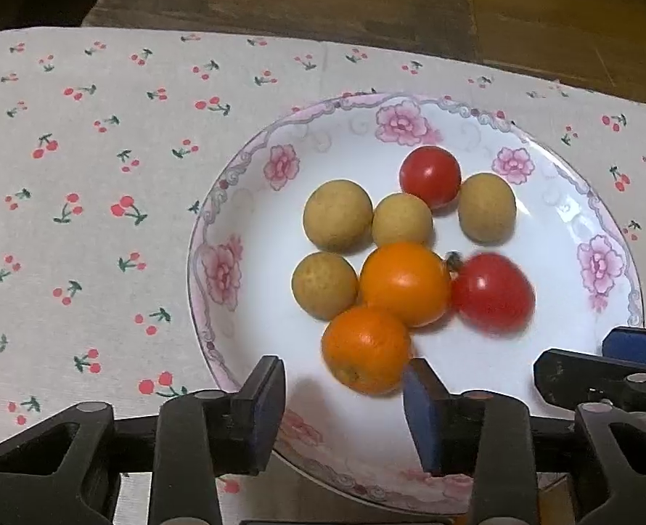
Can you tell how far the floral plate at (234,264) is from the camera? 0.211m
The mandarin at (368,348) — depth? 0.184m
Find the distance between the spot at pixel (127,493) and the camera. 0.178m
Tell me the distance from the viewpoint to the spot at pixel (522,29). 0.805m
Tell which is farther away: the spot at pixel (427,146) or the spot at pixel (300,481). The spot at pixel (427,146)
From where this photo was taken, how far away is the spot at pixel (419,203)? 0.225m
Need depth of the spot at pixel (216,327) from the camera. 0.186m
